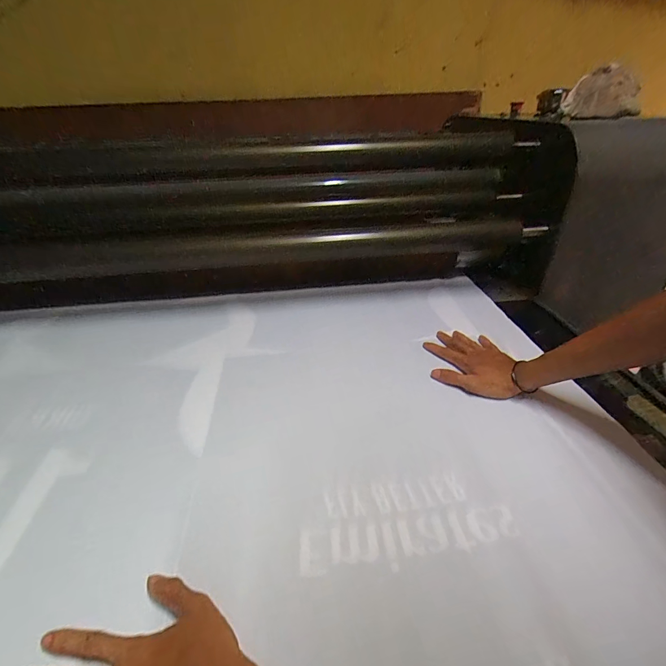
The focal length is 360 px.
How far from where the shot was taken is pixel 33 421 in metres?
0.496

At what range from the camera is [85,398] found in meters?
0.531

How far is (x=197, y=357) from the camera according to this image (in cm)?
62.0

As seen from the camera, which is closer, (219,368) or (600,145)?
(219,368)

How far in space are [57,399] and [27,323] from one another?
300 mm

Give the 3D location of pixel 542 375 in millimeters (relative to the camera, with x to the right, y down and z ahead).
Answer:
(280, 56, 483)

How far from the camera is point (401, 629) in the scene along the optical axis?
1.001 feet

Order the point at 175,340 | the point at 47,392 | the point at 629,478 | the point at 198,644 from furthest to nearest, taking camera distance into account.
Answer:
1. the point at 175,340
2. the point at 47,392
3. the point at 629,478
4. the point at 198,644

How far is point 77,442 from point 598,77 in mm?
1099

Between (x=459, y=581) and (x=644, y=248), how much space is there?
0.780 metres

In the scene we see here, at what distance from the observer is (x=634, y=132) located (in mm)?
694

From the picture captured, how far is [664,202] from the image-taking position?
710 millimetres

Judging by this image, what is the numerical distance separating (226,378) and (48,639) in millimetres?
346

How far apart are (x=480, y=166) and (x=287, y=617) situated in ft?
2.703

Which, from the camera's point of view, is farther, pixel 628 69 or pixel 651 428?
pixel 628 69

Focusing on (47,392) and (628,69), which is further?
(628,69)

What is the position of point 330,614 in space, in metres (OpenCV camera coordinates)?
(-0.002, 0.243, 0.311)

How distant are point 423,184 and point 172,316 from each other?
59.6 cm

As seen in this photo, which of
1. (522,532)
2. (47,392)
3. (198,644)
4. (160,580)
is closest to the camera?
(198,644)

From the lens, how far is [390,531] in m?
0.369

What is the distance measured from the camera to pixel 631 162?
700 mm

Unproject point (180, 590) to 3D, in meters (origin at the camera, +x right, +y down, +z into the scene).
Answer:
(-0.135, 0.229, 0.320)

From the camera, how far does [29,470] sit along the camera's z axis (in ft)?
1.431
